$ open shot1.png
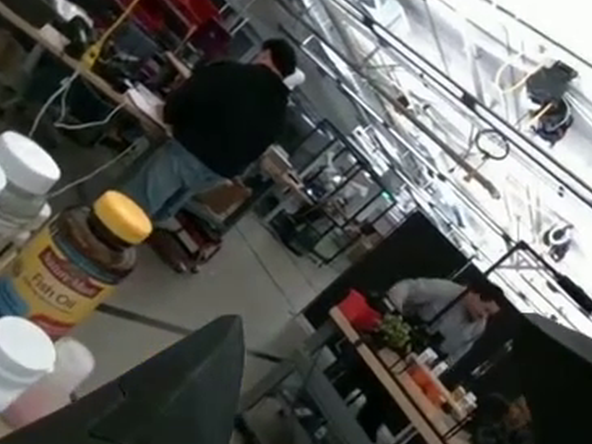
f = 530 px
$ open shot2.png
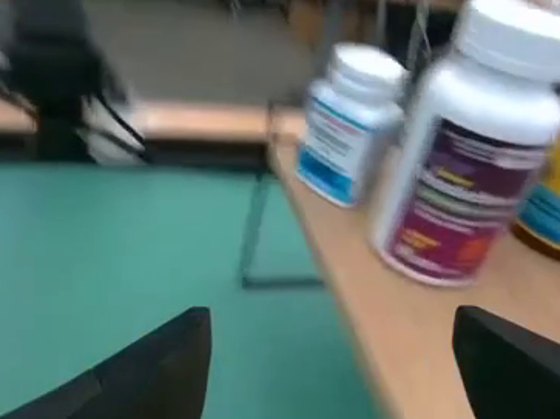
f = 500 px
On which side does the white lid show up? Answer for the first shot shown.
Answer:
left
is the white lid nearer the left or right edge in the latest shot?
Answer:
right
